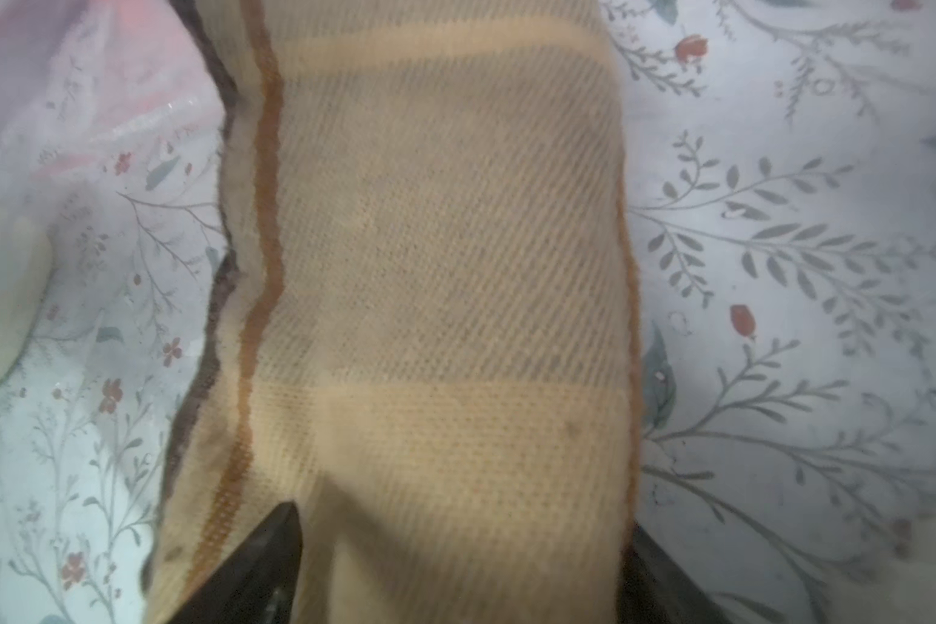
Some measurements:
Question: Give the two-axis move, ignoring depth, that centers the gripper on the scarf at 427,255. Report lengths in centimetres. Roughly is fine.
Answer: Move the gripper 1 centimetre to the left and 5 centimetres up.

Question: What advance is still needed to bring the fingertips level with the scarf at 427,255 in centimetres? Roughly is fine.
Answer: 3 centimetres forward.

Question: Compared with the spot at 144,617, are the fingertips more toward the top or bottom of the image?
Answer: The fingertips are closer to the top edge than the spot at 144,617.

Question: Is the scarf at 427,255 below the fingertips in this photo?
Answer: No.

